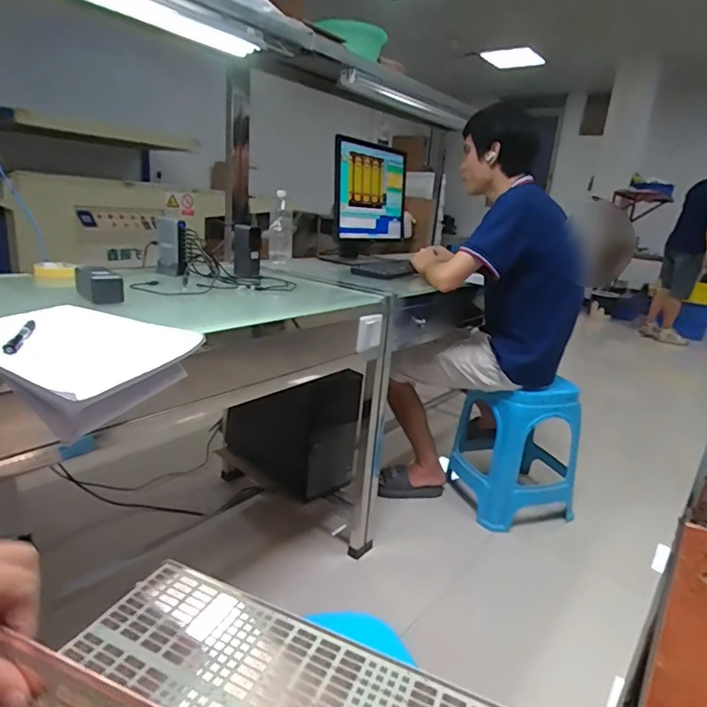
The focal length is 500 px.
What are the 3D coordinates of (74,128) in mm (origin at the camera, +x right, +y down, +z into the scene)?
(-1355, -1089, 2425)

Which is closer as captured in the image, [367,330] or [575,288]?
[367,330]

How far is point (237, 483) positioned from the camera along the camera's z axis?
5.629 ft

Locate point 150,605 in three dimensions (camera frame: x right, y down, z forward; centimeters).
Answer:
(-24.0, 29.7, 59.0)

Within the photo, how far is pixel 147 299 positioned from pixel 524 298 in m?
1.004

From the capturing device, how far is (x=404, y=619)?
1211 mm

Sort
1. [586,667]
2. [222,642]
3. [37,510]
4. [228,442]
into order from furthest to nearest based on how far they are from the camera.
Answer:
[228,442] > [37,510] > [586,667] > [222,642]

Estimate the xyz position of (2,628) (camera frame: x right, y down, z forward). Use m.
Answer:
(-0.186, 0.146, 0.265)

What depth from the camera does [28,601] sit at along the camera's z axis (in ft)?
0.896

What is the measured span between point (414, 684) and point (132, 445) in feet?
4.945

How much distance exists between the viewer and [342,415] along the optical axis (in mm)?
1657

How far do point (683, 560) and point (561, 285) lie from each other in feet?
3.342

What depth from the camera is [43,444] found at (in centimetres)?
64.7

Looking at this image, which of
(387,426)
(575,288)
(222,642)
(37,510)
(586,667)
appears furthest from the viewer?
(387,426)

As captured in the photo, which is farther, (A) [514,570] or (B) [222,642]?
(A) [514,570]

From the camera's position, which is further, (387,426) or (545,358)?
(387,426)

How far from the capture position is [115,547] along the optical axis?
53.98 inches

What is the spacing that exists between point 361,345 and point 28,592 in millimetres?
930

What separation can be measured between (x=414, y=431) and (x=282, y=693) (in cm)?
126.3

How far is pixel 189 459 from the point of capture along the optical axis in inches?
65.46

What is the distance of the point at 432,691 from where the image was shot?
1.701ft

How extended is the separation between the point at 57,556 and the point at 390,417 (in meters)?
1.212

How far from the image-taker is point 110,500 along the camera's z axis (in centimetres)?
147.8
